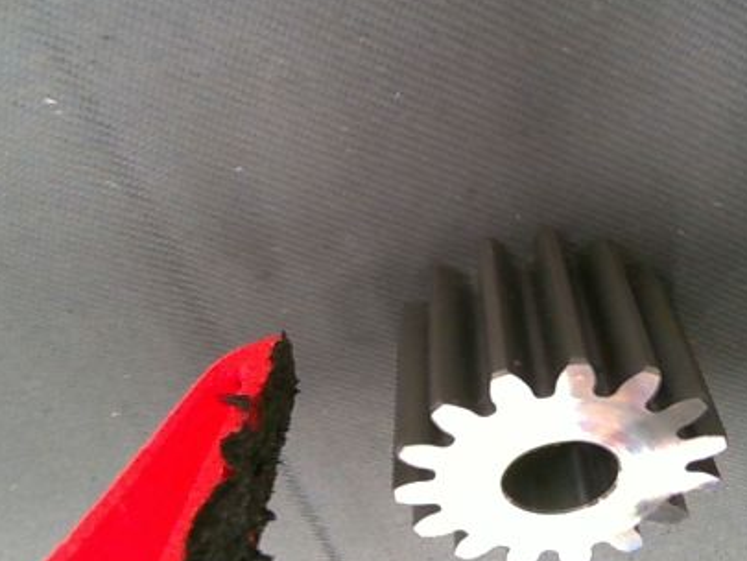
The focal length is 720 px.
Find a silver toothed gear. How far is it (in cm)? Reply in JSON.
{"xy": [559, 425], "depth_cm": 8.1}
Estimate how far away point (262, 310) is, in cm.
10.7
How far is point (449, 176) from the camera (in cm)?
9.5
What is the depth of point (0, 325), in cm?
10.6
